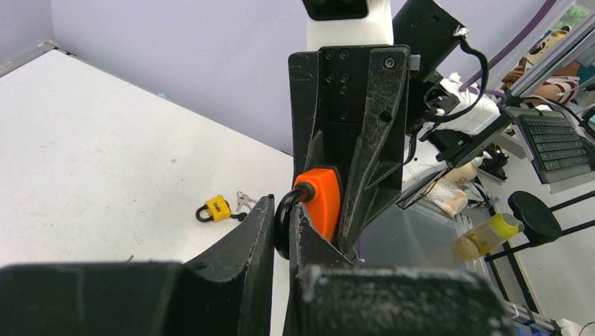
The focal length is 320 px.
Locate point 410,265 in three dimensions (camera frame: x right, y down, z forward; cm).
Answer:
(28.5, 24.7, 81.0)

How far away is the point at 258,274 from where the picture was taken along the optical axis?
0.078 meters

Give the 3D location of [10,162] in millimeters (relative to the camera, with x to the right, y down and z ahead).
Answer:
(-500, -10, 546)

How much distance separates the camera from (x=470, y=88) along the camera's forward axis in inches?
17.80

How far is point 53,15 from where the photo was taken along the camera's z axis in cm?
76.3

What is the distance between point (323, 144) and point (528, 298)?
2.674 m

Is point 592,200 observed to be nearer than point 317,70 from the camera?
No

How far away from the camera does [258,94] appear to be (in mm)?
832

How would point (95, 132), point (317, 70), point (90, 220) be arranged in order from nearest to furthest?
point (317, 70) → point (90, 220) → point (95, 132)

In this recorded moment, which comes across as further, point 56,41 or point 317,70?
point 56,41

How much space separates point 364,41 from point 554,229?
2.014 meters

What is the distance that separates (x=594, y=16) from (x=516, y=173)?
2.083m

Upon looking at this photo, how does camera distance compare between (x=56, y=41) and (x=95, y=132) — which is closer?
(x=95, y=132)

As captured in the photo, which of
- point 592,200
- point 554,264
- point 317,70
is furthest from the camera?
point 554,264

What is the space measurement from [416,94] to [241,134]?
0.665 meters

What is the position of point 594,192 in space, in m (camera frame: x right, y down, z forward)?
(1.621, 0.135, 1.743)

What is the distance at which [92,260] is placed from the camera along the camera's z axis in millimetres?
503

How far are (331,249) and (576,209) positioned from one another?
7.846 feet

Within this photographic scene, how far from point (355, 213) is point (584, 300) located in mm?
2509

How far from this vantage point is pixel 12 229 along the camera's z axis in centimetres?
48.3

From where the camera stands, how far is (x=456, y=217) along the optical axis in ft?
3.413

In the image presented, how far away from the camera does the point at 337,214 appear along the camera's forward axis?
0.177m

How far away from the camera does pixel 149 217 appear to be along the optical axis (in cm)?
59.2
